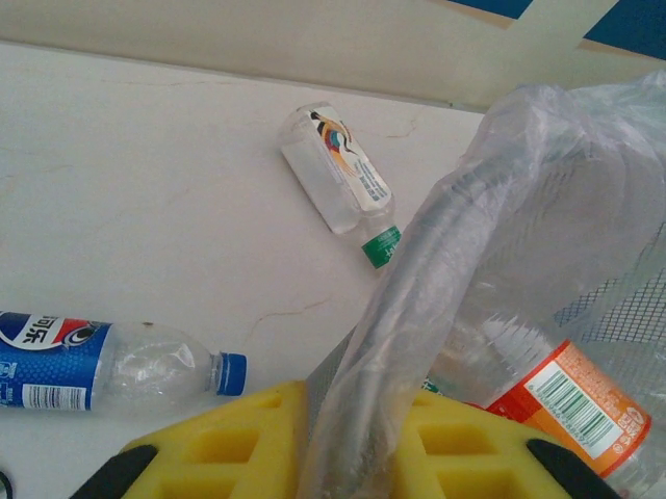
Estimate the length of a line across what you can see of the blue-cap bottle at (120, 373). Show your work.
Actual size: about 6.5 cm
Endpoints: (117, 412), (124, 323)
Size in the image = sqrt((124 - 117)^2 + (412 - 323)^2) = 89 px
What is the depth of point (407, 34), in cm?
50.9
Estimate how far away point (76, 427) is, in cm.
27.9
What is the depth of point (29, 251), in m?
0.317
